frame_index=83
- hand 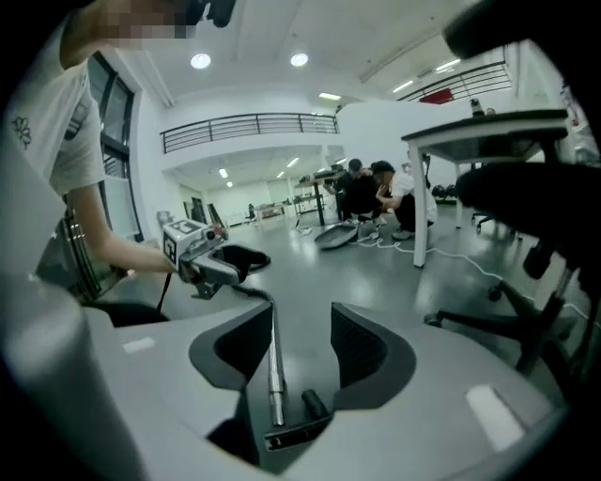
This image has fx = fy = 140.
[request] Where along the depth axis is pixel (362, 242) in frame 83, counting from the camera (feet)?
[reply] 4
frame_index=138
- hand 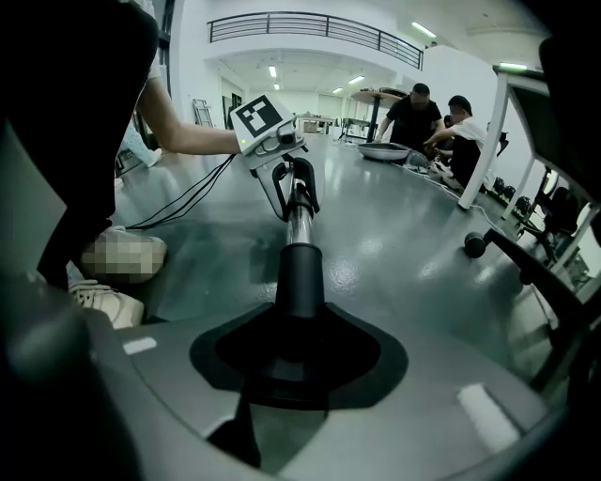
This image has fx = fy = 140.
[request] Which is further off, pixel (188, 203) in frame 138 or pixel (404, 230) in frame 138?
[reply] pixel (188, 203) in frame 138
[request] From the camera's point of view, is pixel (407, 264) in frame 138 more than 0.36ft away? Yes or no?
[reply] Yes
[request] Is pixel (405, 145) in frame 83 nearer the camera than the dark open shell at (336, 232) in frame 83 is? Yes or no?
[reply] No
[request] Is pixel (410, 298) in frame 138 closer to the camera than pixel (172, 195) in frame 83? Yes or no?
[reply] Yes
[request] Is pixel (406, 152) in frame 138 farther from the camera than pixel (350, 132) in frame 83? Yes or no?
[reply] No
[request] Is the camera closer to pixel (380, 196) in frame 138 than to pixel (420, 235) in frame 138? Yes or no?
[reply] No
